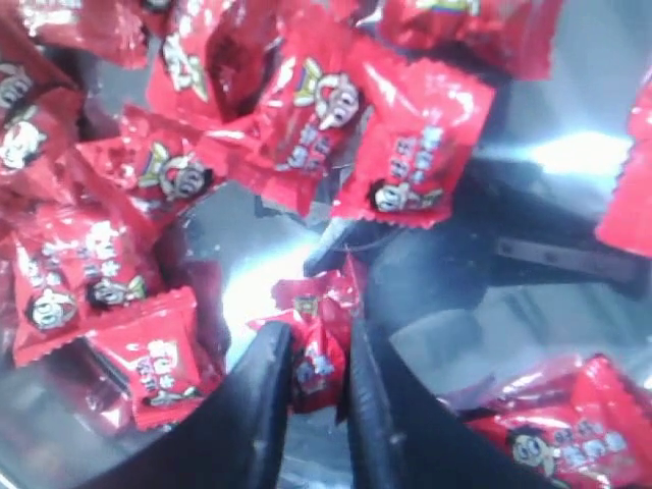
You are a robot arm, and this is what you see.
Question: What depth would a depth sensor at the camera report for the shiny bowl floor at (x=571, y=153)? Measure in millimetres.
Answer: 109

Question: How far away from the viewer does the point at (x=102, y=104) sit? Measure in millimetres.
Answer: 129

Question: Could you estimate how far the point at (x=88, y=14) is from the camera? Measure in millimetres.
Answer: 111

